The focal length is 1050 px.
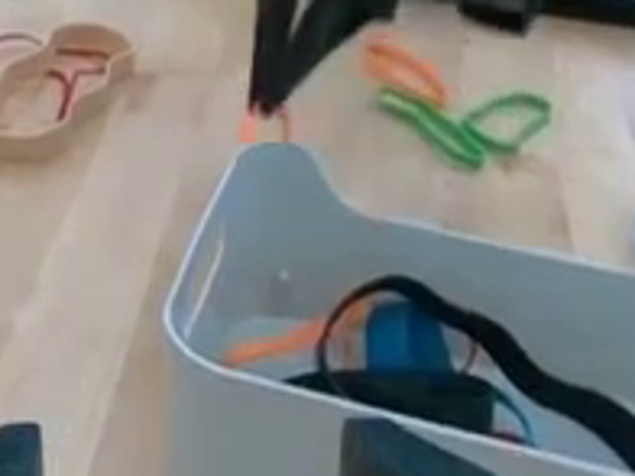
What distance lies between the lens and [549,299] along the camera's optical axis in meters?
0.427

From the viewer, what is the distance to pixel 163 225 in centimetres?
48.1

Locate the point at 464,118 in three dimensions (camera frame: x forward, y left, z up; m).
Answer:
(0.620, -0.078, 0.066)

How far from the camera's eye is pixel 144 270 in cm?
45.0

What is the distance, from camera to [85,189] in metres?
0.495

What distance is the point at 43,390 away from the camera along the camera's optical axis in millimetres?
379

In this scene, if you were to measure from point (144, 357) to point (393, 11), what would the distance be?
0.190m

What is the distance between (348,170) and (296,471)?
26.9cm

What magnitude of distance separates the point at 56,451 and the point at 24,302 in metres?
0.084

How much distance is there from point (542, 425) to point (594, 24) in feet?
1.399

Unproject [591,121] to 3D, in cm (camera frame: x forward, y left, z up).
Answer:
(64.1, -14.9, 6.5)

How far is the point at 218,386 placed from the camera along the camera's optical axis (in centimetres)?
29.3

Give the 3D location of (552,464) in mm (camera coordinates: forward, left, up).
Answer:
(287, -58, -59)

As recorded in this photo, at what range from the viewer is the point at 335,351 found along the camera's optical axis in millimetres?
415

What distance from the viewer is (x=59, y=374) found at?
38.9 centimetres

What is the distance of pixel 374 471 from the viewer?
0.098 m
